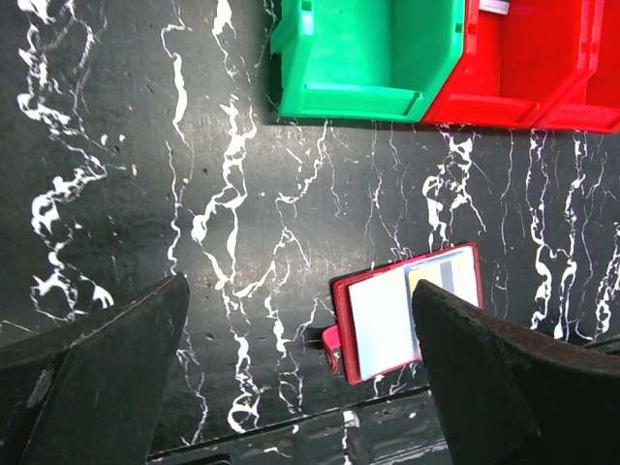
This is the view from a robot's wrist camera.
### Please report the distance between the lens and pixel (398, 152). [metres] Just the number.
0.35

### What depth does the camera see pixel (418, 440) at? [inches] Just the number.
16

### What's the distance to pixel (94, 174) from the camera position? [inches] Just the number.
11

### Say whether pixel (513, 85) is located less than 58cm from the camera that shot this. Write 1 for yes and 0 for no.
1

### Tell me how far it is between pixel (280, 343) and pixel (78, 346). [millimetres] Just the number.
266

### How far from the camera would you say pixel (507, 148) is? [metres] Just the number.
0.39

